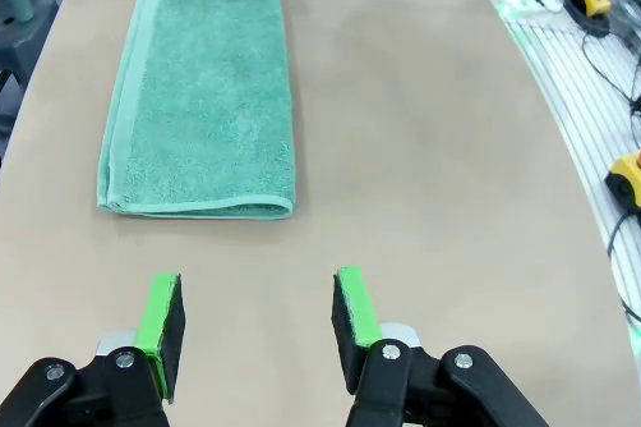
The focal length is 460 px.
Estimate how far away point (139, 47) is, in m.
0.49
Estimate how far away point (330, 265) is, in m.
0.36
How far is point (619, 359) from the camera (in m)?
0.31
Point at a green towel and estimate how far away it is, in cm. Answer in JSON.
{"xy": [198, 137], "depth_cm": 41.7}
